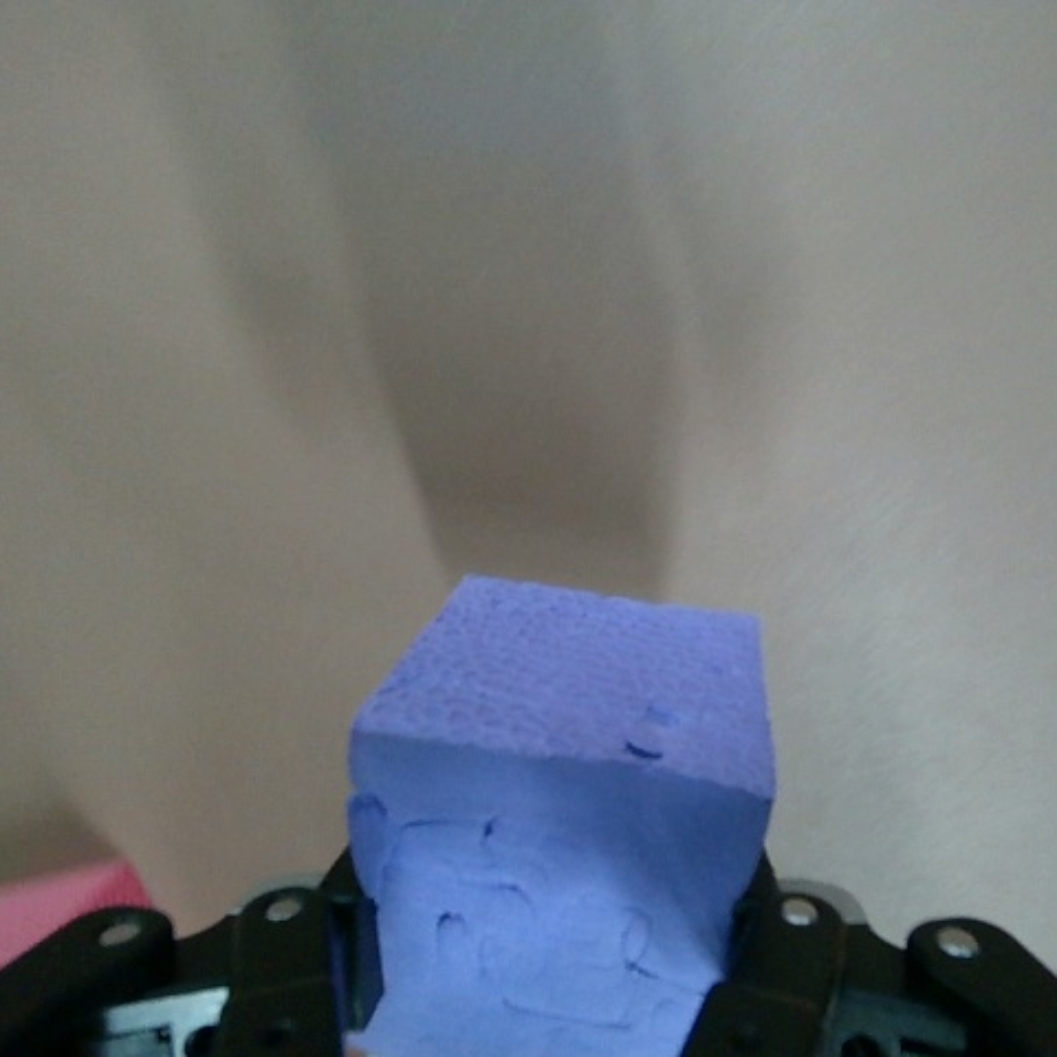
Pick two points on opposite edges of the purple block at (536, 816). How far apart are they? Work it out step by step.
True span ≈ 5.8 cm
Opposite edges: (351, 816), (767, 816)
Apparent span = 767 - 351 = 416 px
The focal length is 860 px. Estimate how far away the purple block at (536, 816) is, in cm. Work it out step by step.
Depth = focal length * true span / apparent span = 860 * 5.8 / 416 = 12.0 cm
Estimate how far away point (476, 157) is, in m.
0.213
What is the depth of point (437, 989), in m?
0.127
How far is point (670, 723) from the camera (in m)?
0.126
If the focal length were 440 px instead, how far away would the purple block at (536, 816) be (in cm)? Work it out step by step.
Depth = focal length * true span / apparent span = 440 * 5.8 / 416 = 6.1 cm
